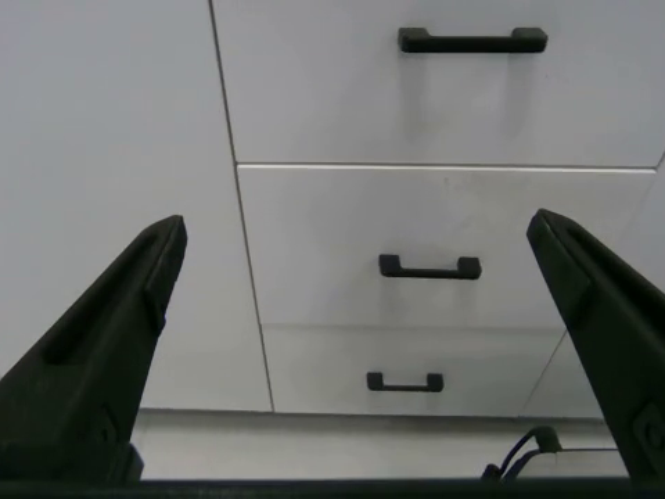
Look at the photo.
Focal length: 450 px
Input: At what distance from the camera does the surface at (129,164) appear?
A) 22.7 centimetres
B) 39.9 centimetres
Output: B
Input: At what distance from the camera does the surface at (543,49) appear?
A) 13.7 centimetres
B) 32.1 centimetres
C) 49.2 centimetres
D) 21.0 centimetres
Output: B
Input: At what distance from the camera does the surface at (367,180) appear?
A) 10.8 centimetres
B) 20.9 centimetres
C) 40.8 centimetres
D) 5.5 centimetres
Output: C
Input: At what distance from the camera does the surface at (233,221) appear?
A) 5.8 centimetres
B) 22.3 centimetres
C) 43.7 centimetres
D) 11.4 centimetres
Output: C
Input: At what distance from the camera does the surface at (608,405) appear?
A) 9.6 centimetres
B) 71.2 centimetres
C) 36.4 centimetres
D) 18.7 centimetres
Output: A
